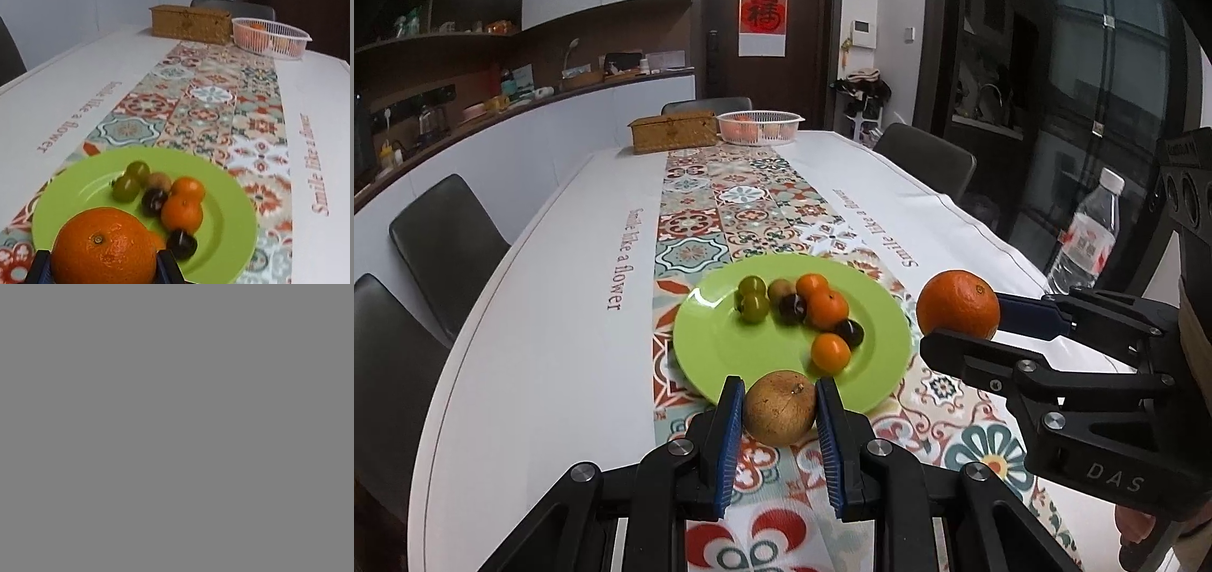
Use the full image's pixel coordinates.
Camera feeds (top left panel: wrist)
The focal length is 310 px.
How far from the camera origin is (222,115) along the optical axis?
1.720ft

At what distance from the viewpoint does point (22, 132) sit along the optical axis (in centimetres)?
44.7

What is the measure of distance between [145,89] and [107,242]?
0.529 metres

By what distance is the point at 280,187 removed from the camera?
374mm

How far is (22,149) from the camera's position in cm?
40.5

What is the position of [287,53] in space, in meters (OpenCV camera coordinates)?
(0.360, -0.275, 0.906)

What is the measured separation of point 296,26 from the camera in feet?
6.958

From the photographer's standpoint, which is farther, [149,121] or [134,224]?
[149,121]

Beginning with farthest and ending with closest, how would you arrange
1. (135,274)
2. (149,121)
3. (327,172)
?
(149,121) > (327,172) > (135,274)

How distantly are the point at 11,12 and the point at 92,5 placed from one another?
756 millimetres

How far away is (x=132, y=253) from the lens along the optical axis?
98 millimetres

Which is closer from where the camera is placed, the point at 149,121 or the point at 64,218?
the point at 64,218

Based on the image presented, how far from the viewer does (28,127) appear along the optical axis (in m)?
0.462

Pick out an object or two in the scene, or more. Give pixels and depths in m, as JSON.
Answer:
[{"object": "plate", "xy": [231, 245], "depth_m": 0.271}]

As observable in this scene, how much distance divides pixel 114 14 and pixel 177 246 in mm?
1955

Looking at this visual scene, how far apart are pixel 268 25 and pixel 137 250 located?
1.103m

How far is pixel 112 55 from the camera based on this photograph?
805mm

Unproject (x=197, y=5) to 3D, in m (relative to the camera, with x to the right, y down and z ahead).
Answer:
(0.112, -0.551, 1.184)
